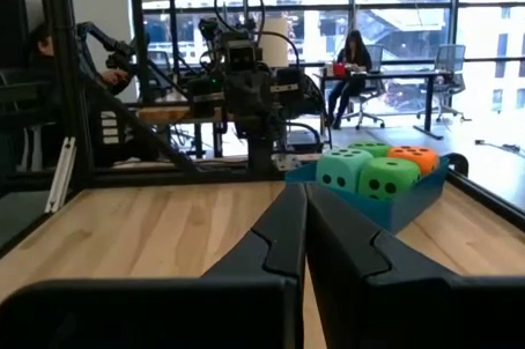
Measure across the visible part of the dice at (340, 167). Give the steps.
True span ≈ 6.9 cm
Endpoints: (318, 162), (359, 172)
Span in the image = sqrt((359 - 318)^2 + (172 - 162)^2) = 42 px
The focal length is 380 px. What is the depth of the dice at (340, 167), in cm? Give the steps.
Depth = focal length * true span / span in the image = 380 * 6.9 / 42 = 62.4 cm
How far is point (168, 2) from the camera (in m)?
4.535
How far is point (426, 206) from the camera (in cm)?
61.2
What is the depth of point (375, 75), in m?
4.330
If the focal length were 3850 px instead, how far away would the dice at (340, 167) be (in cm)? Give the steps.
Depth = focal length * true span / span in the image = 3850 * 6.9 / 42 = 632.5 cm
